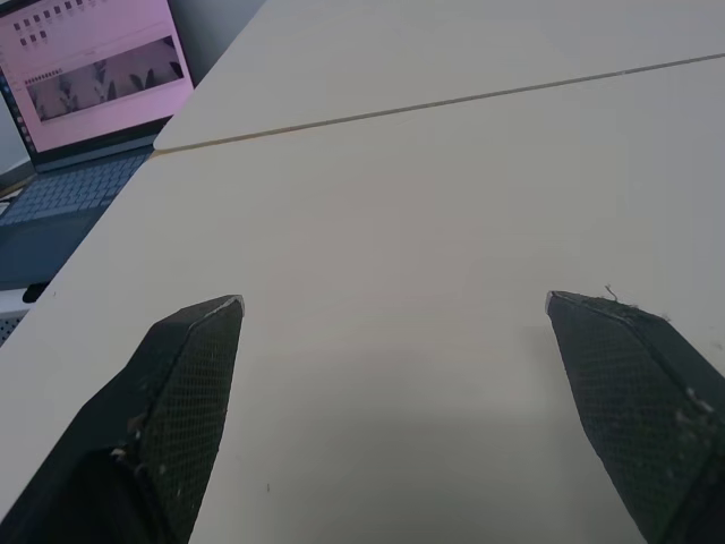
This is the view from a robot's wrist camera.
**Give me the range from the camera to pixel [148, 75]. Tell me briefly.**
Estimated at 631 mm.

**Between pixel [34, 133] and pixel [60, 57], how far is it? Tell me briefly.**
Looks like 149 mm.

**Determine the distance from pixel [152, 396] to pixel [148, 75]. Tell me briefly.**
Straight line: 703 mm.

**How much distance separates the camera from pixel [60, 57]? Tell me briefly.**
It's about 672 mm away.

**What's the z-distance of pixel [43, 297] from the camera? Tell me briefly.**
203 mm from the camera.

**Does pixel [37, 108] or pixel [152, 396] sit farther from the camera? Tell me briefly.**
Pixel [37, 108], I'd say.

